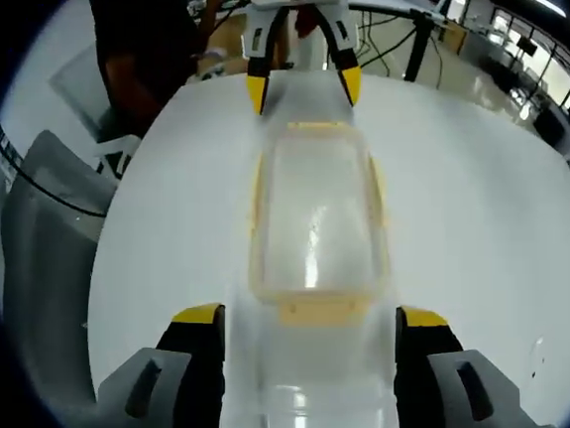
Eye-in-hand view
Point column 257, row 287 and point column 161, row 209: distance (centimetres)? 13.7 centimetres
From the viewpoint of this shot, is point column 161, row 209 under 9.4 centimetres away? No
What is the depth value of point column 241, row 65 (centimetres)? 51.5 centimetres
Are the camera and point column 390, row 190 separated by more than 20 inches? No
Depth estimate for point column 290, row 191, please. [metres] 0.192 metres
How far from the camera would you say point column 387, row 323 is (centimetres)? 13.3 centimetres
